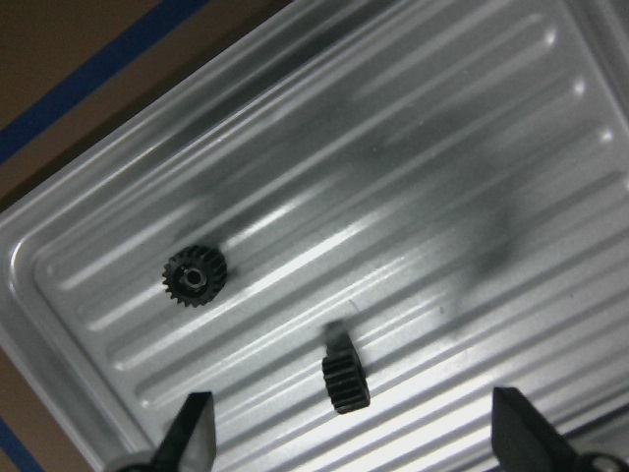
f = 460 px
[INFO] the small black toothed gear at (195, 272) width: 22 mm
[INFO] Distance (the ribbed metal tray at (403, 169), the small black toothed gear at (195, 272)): 83 mm
